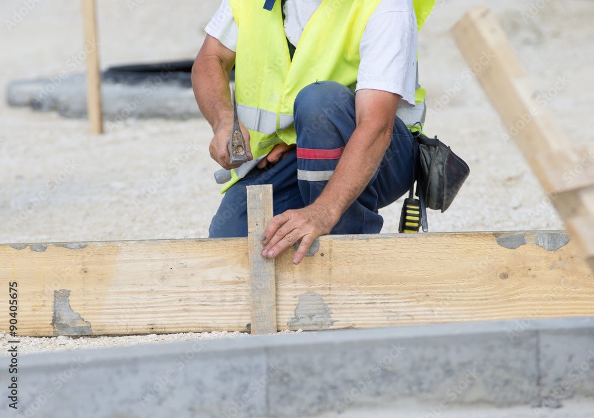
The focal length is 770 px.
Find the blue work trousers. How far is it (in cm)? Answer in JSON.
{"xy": [319, 165], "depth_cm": 196.7}
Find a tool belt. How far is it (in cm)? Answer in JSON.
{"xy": [432, 181], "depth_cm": 210.3}
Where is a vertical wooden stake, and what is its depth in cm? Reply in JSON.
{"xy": [260, 262], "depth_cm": 180.1}
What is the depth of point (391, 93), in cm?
192.8
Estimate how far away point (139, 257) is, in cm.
185.2
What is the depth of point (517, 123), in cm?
130.1
